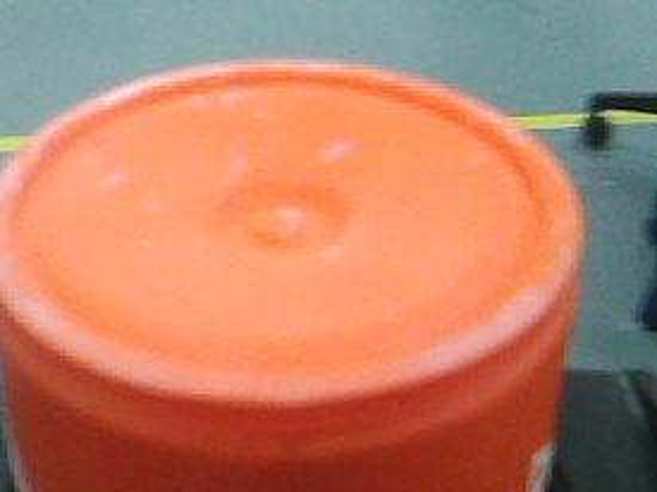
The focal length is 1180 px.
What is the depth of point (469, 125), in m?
0.094
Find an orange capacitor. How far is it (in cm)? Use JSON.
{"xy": [280, 280], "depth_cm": 8.0}
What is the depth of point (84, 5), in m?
2.875
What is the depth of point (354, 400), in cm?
7.2
